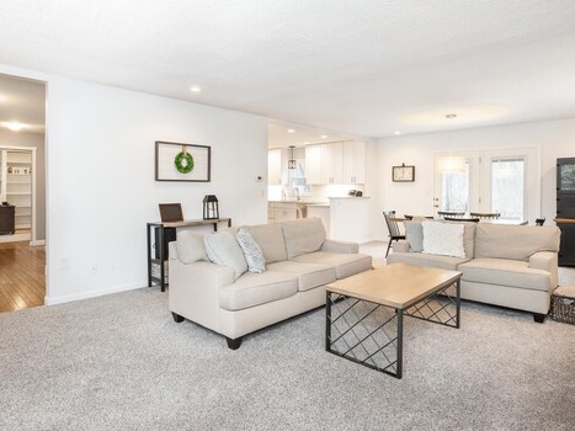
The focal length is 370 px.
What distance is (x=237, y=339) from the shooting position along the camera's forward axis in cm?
289

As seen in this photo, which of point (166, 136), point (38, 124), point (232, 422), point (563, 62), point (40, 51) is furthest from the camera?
point (38, 124)

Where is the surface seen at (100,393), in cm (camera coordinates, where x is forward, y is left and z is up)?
(220, 115, -109)

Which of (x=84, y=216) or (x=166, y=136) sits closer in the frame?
(x=84, y=216)

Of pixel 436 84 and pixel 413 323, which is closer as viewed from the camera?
pixel 413 323

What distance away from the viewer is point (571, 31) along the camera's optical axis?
9.95ft

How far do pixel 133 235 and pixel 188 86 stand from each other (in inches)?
78.0

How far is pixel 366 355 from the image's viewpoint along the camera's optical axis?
2851mm

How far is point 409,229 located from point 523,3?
2798 mm

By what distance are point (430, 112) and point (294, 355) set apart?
4674mm

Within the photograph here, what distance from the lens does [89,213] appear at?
414 centimetres

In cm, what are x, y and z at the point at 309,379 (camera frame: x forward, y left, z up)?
(247, -13, -107)

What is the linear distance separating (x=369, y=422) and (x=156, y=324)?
210 centimetres

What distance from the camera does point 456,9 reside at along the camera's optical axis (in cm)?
259

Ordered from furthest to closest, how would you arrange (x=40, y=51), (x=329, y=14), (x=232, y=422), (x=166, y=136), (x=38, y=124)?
(x=38, y=124) → (x=166, y=136) → (x=40, y=51) → (x=329, y=14) → (x=232, y=422)

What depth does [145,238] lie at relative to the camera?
15.3ft

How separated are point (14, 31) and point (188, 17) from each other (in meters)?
1.42

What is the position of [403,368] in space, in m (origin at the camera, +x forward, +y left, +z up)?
(2.67, -0.78, -1.05)

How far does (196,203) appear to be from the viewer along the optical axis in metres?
5.26

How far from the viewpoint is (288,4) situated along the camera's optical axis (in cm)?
242

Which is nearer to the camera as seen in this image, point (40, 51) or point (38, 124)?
point (40, 51)

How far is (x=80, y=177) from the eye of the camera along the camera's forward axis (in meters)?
4.04

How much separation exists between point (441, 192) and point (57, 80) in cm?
725
